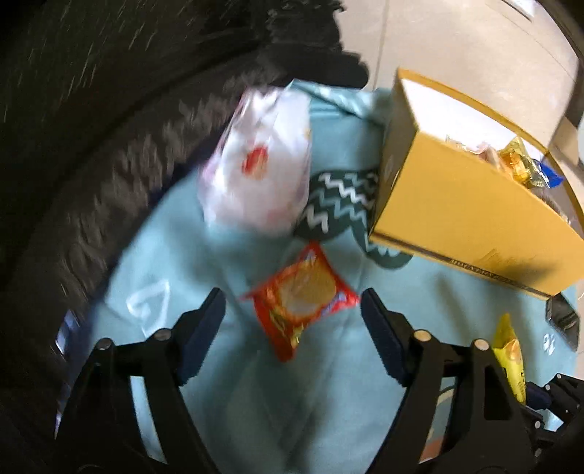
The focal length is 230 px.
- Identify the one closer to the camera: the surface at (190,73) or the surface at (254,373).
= surface at (254,373)
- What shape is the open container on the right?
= Rectangular, like a box
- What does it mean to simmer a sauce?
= Cook it gently just below boiling
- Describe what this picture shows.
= Two black ridged gripper fingers point toward a small shiny packet on a patterned cloth, with a pale plastic bag and an open box of colorful items nearby.
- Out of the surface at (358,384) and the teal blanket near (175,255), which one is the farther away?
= teal blanket near (175,255)
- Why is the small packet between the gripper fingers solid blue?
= It isn't blue; the packet is mostly red and orange.
